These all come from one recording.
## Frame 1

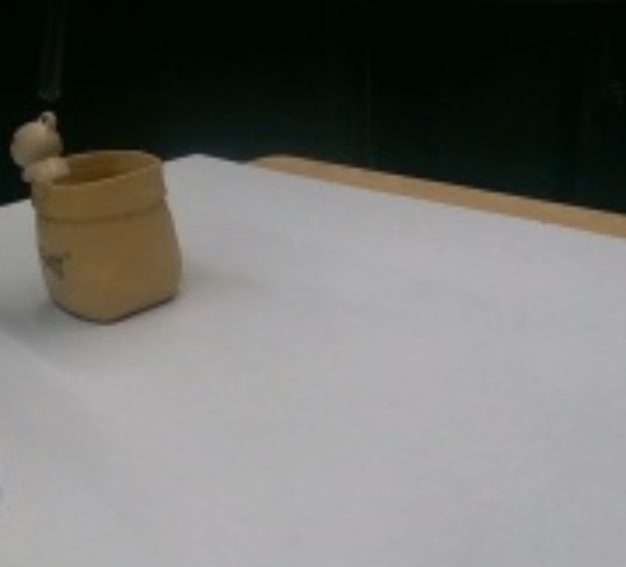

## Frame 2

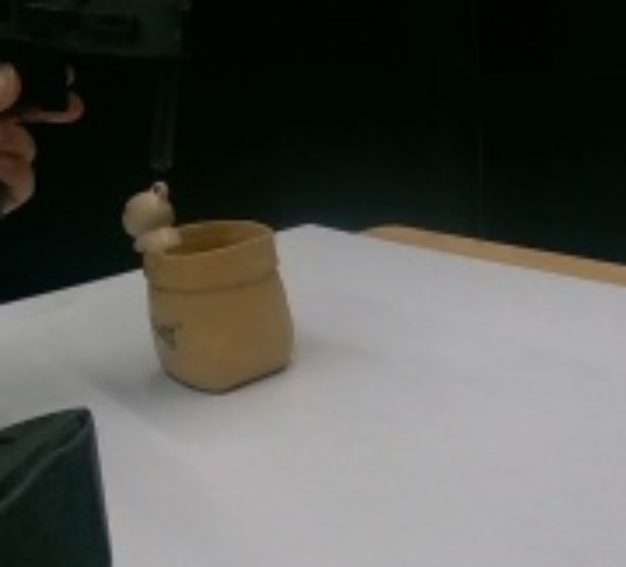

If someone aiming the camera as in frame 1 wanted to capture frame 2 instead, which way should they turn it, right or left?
Left.
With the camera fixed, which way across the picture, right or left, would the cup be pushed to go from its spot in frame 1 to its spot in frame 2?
Right.
